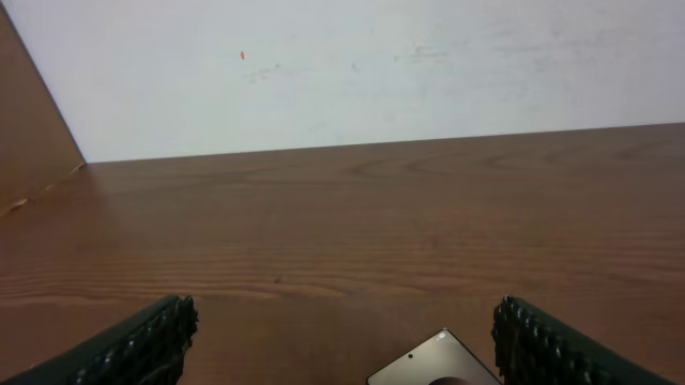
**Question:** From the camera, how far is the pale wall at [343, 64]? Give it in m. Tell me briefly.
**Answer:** About 0.552 m from the camera.

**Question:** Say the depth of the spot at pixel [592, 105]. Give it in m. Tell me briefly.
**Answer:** 0.576 m from the camera.

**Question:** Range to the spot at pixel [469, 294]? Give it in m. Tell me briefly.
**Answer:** About 0.309 m.

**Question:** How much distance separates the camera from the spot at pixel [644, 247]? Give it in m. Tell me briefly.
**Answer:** Estimated at 0.339 m.

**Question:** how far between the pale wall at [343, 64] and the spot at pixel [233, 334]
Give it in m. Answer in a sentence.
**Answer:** My estimate is 0.425 m.

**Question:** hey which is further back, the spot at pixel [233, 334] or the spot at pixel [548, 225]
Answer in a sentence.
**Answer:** That's the spot at pixel [548, 225].

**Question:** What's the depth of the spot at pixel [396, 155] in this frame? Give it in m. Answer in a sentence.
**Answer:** It's roughly 0.567 m from the lens.

